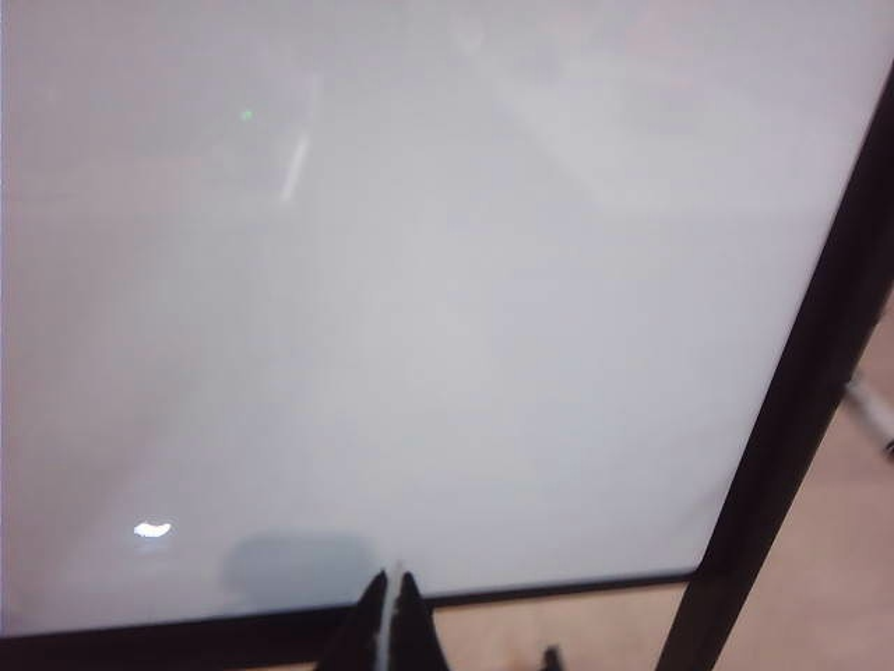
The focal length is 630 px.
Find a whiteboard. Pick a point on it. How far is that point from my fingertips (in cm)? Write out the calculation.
Where the fingertips would meet: at (395, 581), depth ≈ 9.6 cm
Whiteboard: at (418, 278), depth ≈ 29.9 cm
Ahead = object depth - fingertip depth = 29.9 - 9.6 = 20.3 cm
Right of the fingertips ≈ -0.8 cm
Down from the fingertips ≈ -6.3 cm
Total distance = √(ahead² + right² + down²) = √(20.3² + (-0.8)² + (-6.3)²) = 21.3 cm
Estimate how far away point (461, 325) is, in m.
0.316
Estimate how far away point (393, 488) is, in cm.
37.2
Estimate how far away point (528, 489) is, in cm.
38.8
